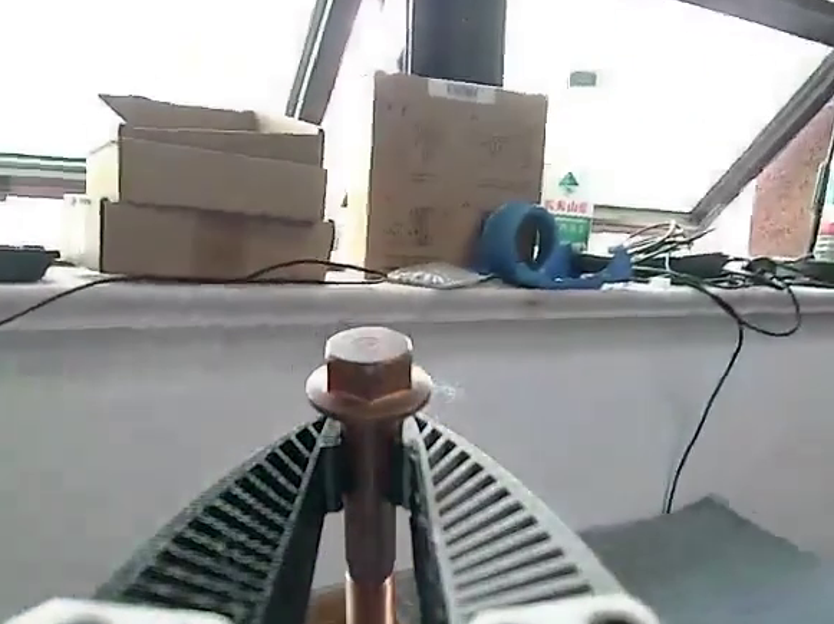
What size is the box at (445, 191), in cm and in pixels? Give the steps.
True span ≈ 15.6 cm
Edge pixels: (436, 260), (461, 83)
Span in the image = √((461 − 436)² + (260 − 83)²) = 179 px
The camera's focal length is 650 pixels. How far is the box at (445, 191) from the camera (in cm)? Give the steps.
Distance = focal length × true span ÷ span in the image = 650 × 15.6 ÷ 179 = 56.6 cm
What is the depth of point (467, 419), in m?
0.598
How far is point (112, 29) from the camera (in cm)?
84.3
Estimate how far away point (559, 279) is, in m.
0.611
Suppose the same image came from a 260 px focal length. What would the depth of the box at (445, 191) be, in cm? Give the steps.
Distance = focal length × true span ÷ span in the image = 260 × 15.6 ÷ 179 = 22.7 cm
